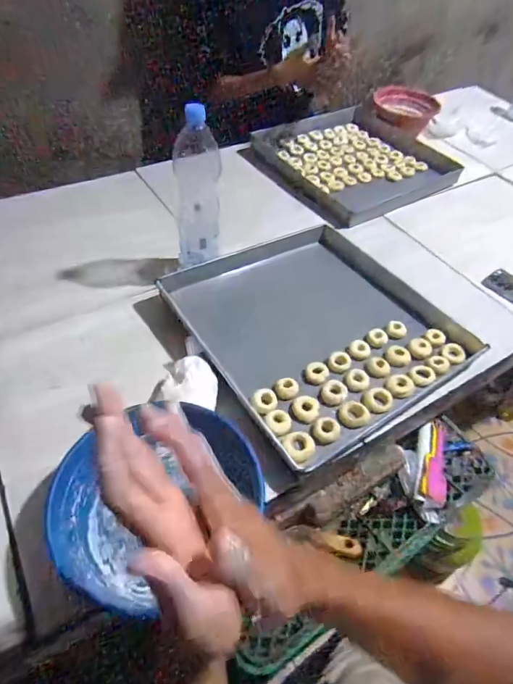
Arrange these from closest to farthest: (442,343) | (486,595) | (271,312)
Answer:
(442,343) → (271,312) → (486,595)

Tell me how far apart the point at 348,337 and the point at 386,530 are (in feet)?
1.47

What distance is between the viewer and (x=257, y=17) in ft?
3.94

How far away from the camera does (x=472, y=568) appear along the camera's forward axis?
4.758 ft

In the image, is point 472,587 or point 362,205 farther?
point 472,587

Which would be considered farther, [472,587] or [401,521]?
[472,587]

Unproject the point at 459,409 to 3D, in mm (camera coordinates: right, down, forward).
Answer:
(860, 287, 1771)

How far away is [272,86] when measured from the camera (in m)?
1.32

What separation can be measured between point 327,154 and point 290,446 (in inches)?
39.88

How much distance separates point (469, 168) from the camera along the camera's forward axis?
1429 millimetres

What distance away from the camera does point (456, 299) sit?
42.27 inches

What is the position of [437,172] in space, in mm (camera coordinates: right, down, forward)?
(567, -531, 1312)

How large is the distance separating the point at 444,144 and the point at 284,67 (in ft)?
2.04

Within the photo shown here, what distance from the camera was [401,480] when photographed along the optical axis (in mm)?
796

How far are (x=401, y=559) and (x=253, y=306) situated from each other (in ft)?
1.99

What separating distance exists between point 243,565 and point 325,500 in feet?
1.71

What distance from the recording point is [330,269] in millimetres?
997

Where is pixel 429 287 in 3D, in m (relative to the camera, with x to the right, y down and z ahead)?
(0.456, -0.144, 1.104)

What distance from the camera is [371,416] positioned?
2.293 ft

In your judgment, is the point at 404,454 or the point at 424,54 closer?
the point at 404,454

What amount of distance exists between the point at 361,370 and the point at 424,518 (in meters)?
0.30

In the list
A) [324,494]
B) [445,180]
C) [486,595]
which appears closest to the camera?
[324,494]

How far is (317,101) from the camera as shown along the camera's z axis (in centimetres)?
135.7
